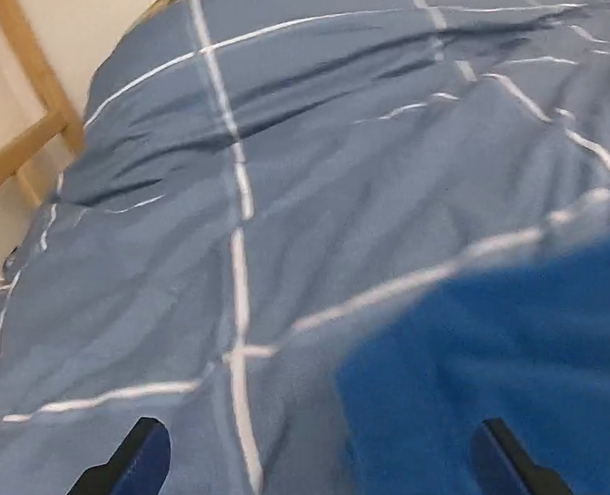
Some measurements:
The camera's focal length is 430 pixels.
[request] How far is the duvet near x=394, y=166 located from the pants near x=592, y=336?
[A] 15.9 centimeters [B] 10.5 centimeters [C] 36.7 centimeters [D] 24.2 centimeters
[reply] D
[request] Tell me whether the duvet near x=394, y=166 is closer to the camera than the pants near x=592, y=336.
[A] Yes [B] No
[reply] B
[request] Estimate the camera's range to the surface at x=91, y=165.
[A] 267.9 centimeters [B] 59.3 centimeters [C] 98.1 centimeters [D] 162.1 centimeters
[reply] B
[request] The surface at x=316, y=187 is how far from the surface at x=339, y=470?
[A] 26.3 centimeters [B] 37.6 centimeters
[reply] A
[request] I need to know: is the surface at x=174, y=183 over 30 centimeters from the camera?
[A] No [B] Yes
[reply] B
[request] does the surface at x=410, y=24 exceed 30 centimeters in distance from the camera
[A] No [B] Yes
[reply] B
